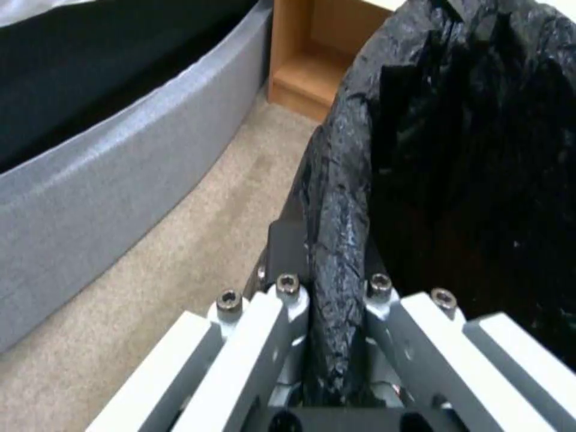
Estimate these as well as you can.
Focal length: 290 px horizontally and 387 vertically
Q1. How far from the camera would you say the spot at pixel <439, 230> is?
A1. 8.2 in

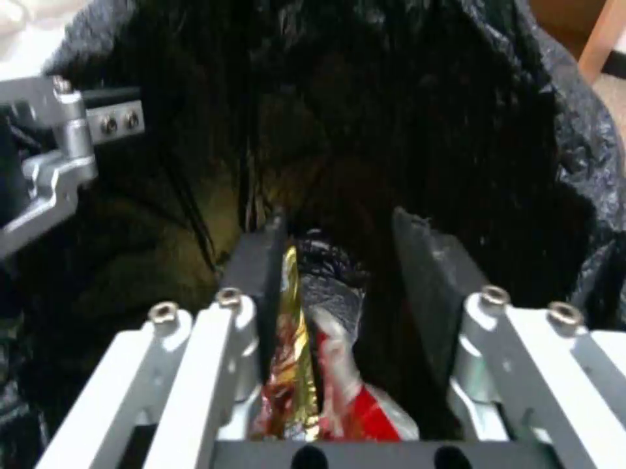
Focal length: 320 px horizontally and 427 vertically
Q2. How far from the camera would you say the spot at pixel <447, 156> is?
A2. 7.3 in

